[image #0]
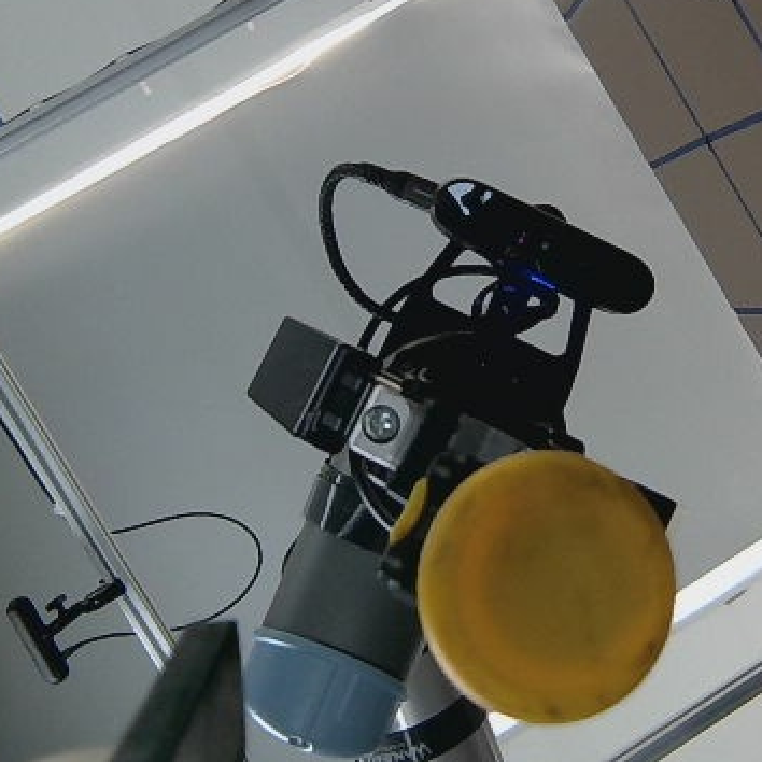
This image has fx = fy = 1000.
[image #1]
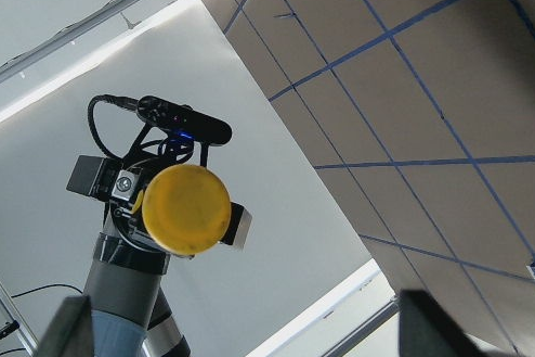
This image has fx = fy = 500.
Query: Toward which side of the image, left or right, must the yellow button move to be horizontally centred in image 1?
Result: right
